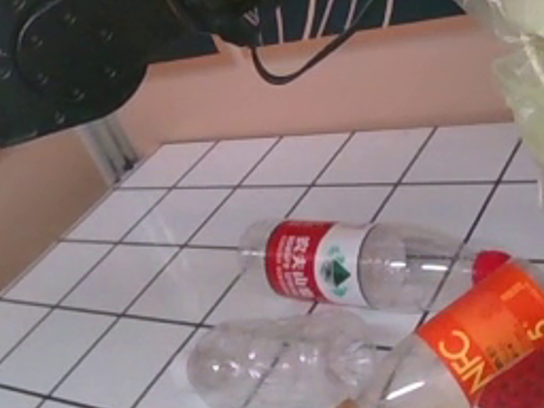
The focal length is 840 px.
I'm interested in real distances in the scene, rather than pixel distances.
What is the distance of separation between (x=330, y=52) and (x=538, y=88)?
0.544 m

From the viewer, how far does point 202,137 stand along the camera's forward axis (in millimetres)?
1050

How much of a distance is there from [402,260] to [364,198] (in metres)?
0.180

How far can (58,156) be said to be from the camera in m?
1.078

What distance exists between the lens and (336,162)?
0.863 m

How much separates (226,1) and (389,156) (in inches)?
21.36

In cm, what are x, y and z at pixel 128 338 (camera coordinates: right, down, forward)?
(-12.5, 11.6, 74.7)

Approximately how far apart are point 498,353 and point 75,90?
0.314m

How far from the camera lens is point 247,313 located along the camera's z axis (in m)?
0.707

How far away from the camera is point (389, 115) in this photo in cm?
87.8

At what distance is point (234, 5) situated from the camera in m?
0.314

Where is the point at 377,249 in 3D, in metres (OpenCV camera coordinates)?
(0.077, 0.032, 0.617)

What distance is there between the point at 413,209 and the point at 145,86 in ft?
1.469

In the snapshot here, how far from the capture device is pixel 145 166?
105.9cm

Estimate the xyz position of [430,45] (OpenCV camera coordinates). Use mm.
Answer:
(153, -153, 799)

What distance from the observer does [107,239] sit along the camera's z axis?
92.8 cm

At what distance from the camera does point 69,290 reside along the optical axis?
0.863m
